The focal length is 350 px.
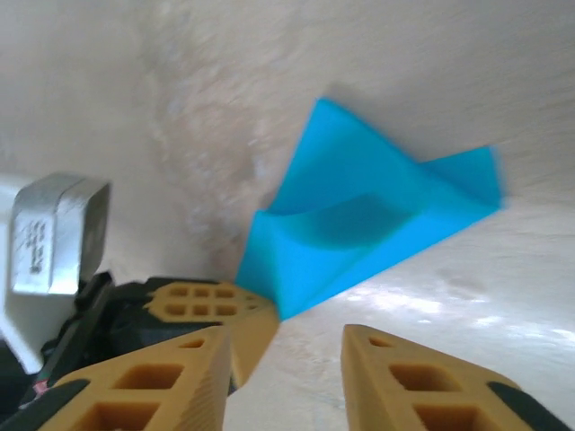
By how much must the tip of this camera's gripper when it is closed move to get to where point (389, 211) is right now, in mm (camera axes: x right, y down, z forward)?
(37, -35, 34)

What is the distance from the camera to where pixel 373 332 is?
85 millimetres

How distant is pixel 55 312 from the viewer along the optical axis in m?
0.160

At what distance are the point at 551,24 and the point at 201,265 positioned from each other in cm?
19.6

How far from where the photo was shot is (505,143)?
0.110 meters

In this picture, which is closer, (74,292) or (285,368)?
(74,292)

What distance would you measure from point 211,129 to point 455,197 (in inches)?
4.74

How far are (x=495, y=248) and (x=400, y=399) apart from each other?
84 mm

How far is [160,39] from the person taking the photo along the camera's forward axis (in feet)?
0.603

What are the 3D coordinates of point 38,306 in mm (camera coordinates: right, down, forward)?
(-106, 40, 151)

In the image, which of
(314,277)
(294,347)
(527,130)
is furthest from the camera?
(294,347)

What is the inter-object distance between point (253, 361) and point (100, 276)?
108 millimetres

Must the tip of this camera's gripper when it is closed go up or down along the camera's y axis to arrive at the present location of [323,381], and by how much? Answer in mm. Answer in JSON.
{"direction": "down", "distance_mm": 56}

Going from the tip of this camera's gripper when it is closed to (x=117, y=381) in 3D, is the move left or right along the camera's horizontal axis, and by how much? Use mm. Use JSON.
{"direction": "left", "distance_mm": 32}

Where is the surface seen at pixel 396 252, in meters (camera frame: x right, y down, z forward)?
(0.041, 0.015, 0.131)

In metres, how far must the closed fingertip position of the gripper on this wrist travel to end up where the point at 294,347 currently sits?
0.109

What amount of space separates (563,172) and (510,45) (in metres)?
0.041

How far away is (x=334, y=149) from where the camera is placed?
14.0cm

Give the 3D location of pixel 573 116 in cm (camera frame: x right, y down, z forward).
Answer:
(8.1, -2.7, 9.9)

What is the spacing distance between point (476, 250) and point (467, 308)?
0.079 feet

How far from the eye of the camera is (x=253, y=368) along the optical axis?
0.560 feet

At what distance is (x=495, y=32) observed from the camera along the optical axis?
10.3 cm

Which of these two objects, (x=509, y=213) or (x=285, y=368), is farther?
(x=285, y=368)

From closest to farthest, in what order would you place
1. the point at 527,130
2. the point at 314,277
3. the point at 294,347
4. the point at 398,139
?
the point at 527,130 < the point at 398,139 < the point at 314,277 < the point at 294,347

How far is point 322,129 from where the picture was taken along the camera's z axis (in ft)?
0.466

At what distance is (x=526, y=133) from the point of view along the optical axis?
0.106 meters

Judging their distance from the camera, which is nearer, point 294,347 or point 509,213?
point 509,213
